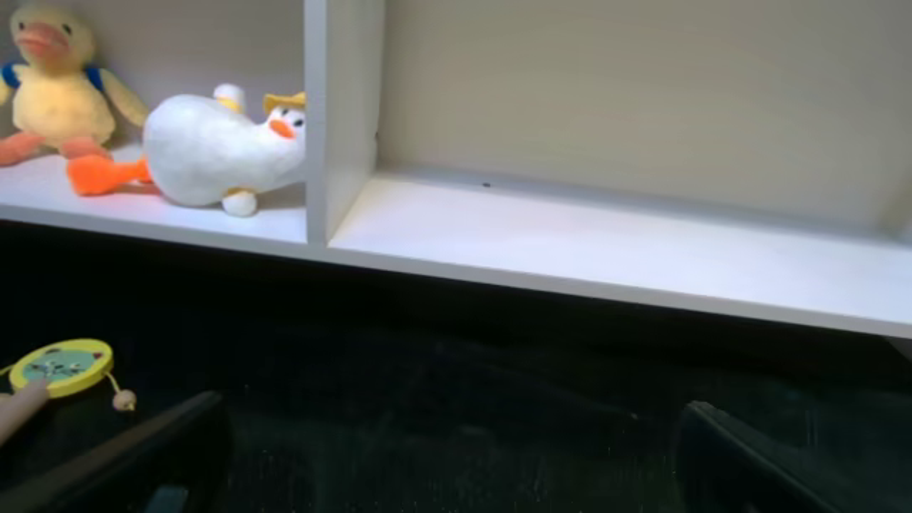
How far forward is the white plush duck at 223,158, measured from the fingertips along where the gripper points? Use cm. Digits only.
22.9
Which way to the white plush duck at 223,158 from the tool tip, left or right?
left
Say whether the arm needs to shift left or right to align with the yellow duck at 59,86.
left
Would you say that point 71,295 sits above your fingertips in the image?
yes
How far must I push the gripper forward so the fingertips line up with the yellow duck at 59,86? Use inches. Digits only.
12.3
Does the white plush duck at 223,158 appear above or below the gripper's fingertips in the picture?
above
